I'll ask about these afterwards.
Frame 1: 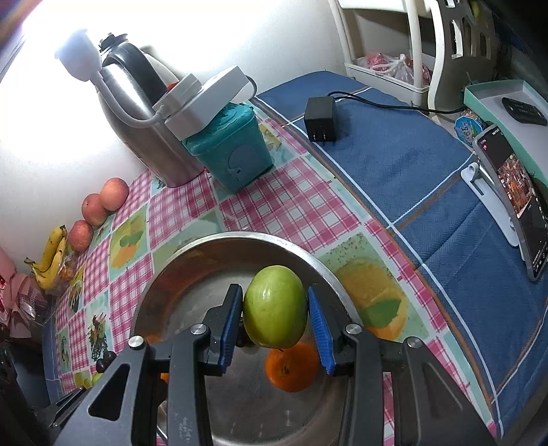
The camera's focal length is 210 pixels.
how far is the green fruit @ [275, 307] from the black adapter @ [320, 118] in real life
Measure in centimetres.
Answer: 21.7
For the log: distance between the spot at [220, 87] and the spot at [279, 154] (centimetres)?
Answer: 11.8
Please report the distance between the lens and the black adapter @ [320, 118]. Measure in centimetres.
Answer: 21.7
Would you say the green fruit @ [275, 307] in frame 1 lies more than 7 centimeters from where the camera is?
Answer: yes
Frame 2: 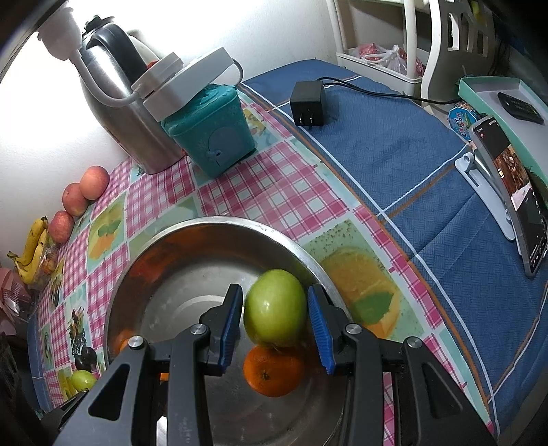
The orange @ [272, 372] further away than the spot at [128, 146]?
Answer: no
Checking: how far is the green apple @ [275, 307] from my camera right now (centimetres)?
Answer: 10.4
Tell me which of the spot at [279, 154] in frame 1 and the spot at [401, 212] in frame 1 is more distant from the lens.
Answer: spot at [279, 154] in frame 1
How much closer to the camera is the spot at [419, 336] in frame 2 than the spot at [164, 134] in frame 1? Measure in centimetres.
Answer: 12.4
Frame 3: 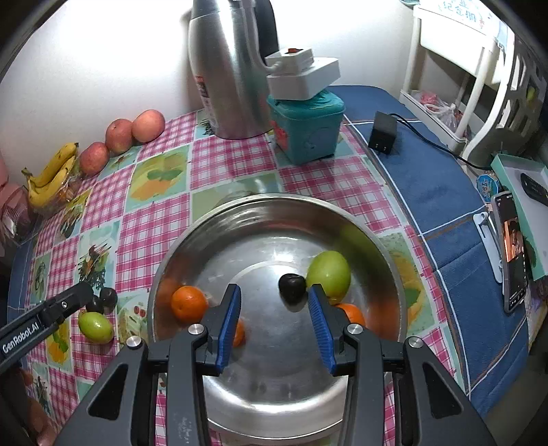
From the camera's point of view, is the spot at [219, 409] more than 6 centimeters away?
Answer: yes
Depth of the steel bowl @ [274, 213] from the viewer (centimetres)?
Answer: 21.0
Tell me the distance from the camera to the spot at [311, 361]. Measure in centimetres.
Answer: 16.2
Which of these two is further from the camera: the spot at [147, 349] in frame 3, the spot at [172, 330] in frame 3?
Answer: spot at [172, 330] in frame 3
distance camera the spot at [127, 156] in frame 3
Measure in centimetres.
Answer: 33.7
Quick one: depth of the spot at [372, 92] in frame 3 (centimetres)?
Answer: 36.7
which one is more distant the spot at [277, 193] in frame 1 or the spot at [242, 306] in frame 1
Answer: spot at [277, 193] in frame 1
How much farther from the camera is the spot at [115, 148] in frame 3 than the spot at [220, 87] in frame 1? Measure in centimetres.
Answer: 14.5
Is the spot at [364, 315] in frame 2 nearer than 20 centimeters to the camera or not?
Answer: yes
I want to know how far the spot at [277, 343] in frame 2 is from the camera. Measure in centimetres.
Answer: 10.3
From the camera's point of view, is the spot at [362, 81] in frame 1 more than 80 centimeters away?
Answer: no
